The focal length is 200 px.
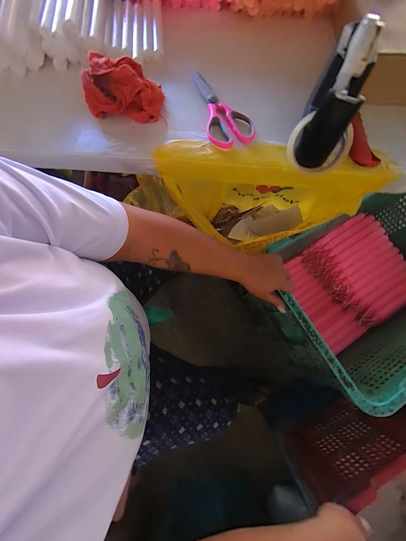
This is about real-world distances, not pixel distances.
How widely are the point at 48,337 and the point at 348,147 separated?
17.65 inches

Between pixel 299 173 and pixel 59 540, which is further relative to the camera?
pixel 299 173

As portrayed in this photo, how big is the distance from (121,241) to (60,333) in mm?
142

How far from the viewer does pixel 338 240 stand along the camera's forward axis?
61.5 centimetres

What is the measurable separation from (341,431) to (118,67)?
0.917m

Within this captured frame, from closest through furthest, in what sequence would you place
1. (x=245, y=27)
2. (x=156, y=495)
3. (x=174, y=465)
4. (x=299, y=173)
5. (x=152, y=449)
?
(x=299, y=173)
(x=152, y=449)
(x=245, y=27)
(x=156, y=495)
(x=174, y=465)

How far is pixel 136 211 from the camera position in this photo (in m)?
0.291

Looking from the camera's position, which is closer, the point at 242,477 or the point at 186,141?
the point at 186,141

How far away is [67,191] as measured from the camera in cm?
21.7

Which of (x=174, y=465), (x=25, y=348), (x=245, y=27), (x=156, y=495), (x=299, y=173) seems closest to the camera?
(x=25, y=348)

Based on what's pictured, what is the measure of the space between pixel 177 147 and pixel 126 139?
9.8 centimetres

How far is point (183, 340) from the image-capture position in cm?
101.2

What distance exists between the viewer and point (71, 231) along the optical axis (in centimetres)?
21.4

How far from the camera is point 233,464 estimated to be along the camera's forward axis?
2.986ft

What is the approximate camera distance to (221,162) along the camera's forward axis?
344mm

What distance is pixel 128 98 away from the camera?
341 mm

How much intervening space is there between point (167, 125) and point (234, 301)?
79.7 cm

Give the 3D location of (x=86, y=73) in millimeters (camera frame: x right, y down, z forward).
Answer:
(-201, -341, 342)

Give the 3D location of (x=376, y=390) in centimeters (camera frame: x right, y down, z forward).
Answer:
(33.1, 22.8, 37.9)

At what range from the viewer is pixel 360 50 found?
0.821 ft

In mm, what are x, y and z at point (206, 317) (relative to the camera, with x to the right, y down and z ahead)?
(20, 241, 1027)

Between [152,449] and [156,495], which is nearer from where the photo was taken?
[152,449]

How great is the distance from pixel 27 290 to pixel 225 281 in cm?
89.9
